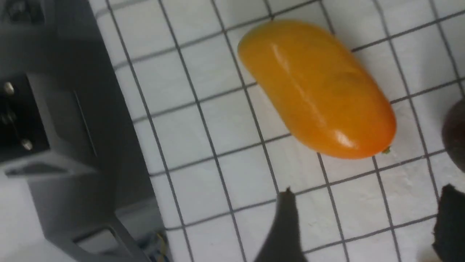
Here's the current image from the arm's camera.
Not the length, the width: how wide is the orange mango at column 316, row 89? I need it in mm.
The orange mango at column 316, row 89: about 65 millimeters.

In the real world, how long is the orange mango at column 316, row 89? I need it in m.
It measures roughly 0.12 meters.

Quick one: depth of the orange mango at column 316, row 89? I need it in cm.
22 centimeters or so.

